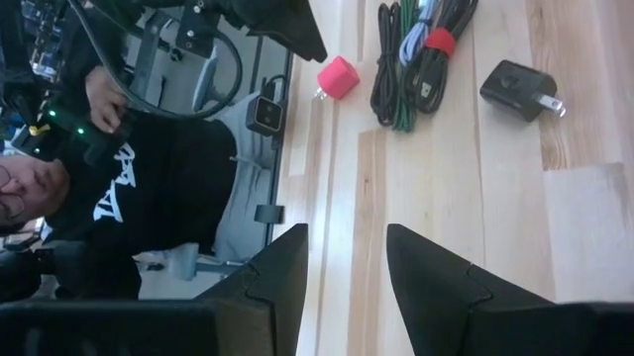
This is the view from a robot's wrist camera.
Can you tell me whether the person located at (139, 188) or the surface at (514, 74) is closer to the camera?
The surface at (514, 74)

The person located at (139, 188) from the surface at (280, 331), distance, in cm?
Around 53.5 cm

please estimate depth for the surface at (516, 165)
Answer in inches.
Around 10.1 in

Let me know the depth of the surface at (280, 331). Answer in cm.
Around 6.5 cm

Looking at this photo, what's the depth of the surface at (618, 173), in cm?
Around 21.2 cm

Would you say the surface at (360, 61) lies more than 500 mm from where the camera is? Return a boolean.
False

